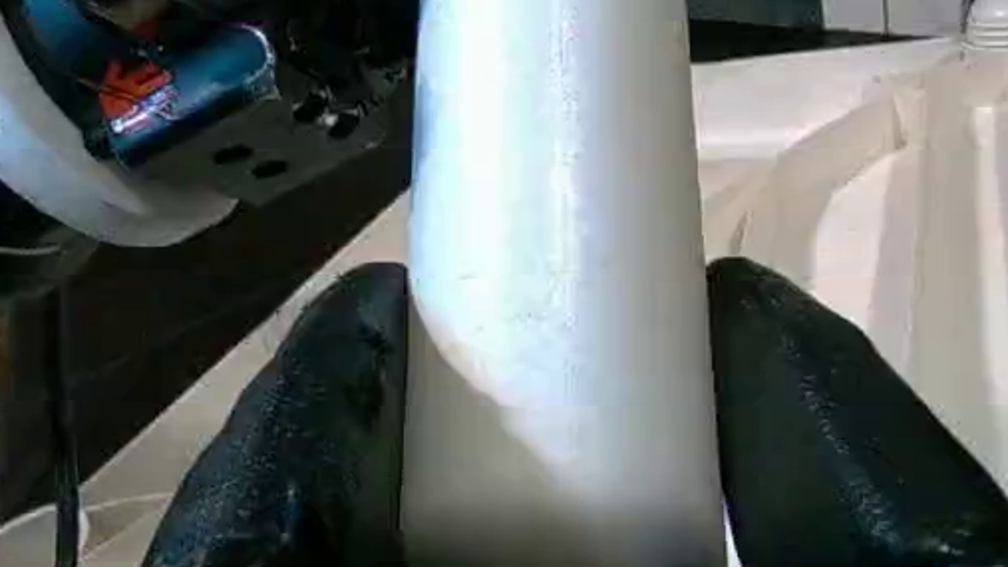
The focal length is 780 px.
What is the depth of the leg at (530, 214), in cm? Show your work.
True span ≈ 3.6 cm
Edge pixels: (412, 214), (700, 214)
Span in pixels = 700 - 412 = 288 px
Distance from the camera = focal length × true span / span in pixels = 780 × 3.6 / 288 = 9.8 cm
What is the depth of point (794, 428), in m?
0.078
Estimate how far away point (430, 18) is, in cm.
10.9
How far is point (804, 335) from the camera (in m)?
0.084
